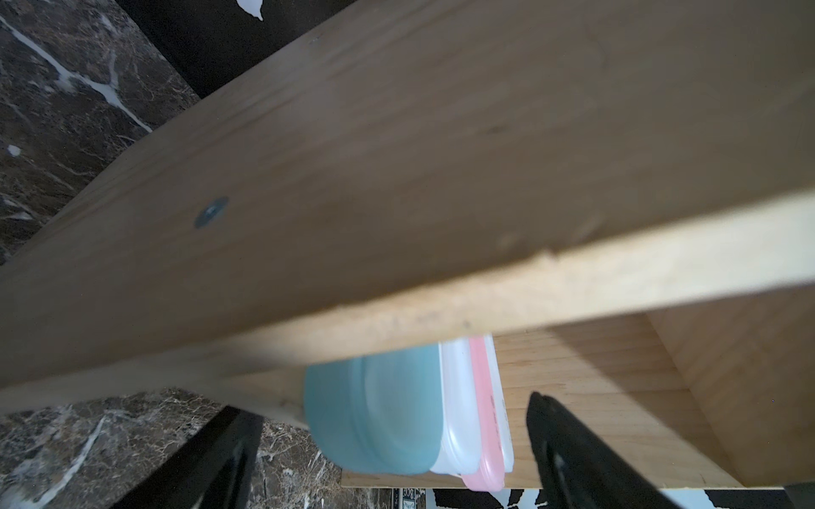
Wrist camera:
Operator: What distance along the pointing axis separates the jaws from the pink case @ <488, 478>? I need it in millimetres.
Robot: 42 mm from the fingertips.
Operator: In the wrist view, how should the gripper be shifted to sit in line with the pink case @ <488, 478>? I need it in millimetres.
Robot: Correction is 59 mm to the right and 126 mm down.
